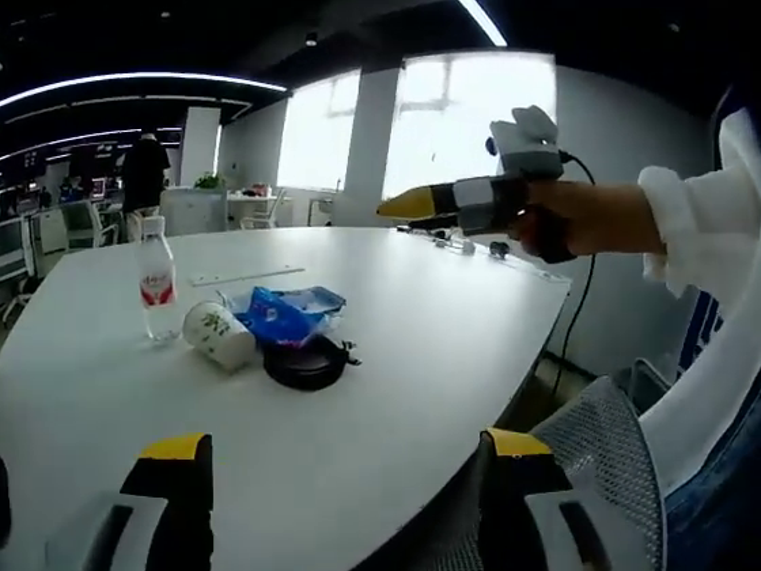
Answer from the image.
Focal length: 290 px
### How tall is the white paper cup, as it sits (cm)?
Its top is 6.3 cm up.

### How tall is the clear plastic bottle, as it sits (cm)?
Its top is 16.5 cm up.

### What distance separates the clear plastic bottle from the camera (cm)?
Somewhere near 31.8 cm.

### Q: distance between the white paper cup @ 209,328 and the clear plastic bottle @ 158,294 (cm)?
Around 9.3 cm, point to point.

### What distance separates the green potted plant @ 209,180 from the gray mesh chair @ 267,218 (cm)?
It's about 122.8 cm.

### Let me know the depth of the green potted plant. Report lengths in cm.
It's 328.2 cm away.

